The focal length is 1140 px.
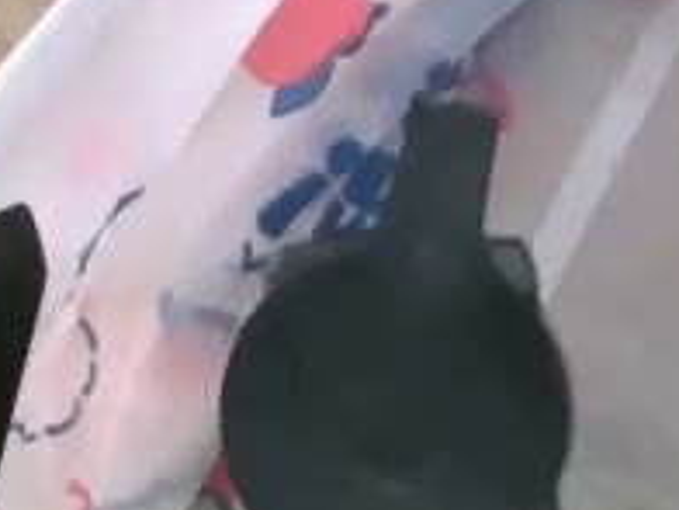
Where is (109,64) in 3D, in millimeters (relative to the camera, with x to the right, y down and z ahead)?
(-35, -29, 176)

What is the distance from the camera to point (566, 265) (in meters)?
0.24

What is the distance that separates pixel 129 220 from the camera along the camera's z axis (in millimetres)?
197

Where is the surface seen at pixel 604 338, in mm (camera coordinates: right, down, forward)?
(55, 17, 230)

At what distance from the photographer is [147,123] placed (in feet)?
0.61

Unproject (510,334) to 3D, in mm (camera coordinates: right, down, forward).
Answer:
(16, 7, 103)

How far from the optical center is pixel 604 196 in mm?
243

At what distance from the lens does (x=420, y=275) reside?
0.10 metres

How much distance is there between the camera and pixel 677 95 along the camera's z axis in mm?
251

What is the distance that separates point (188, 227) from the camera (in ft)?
0.70

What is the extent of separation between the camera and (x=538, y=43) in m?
0.26

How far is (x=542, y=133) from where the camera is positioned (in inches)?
9.80
